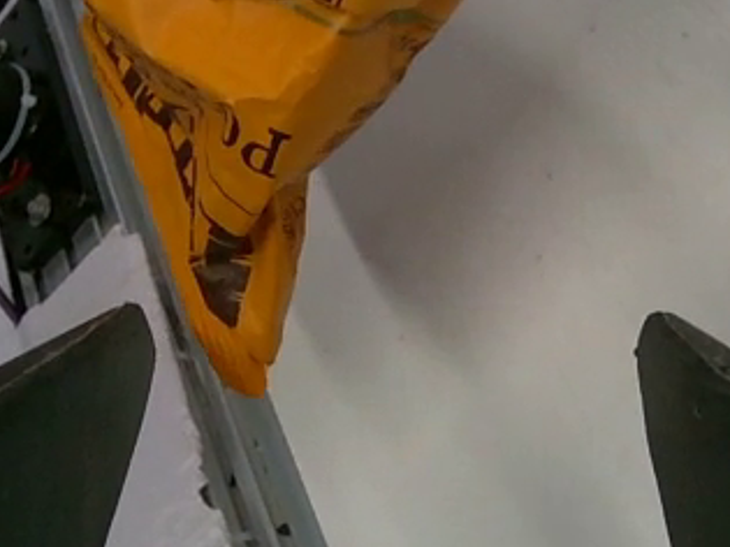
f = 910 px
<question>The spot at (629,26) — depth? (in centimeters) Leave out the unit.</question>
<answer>32</answer>
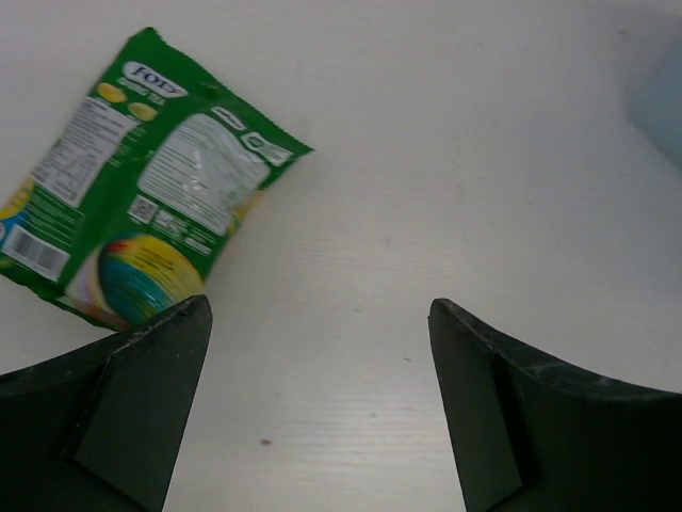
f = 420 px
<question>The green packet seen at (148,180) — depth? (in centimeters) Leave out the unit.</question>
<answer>23</answer>
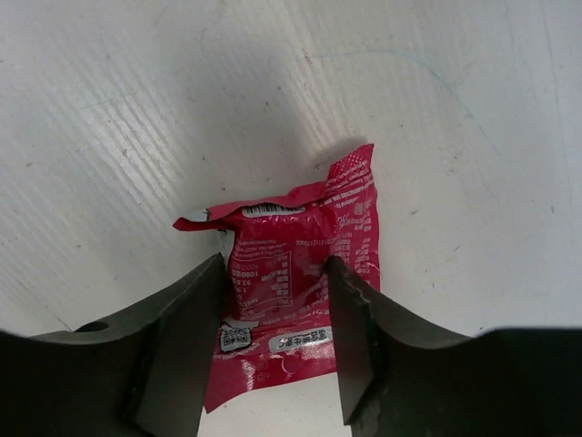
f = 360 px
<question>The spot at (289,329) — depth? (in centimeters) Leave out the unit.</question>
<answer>15</answer>
